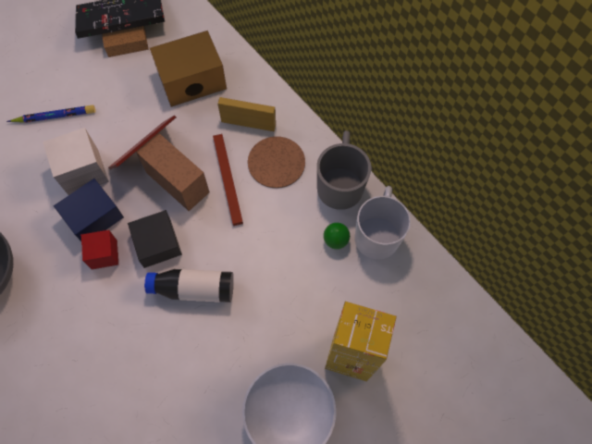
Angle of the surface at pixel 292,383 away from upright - 56 deg
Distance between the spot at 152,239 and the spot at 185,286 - 9.1 cm
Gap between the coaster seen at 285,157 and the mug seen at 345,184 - 2.8 cm
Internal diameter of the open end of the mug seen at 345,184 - 7.1 cm
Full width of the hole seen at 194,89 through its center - 3.1 cm
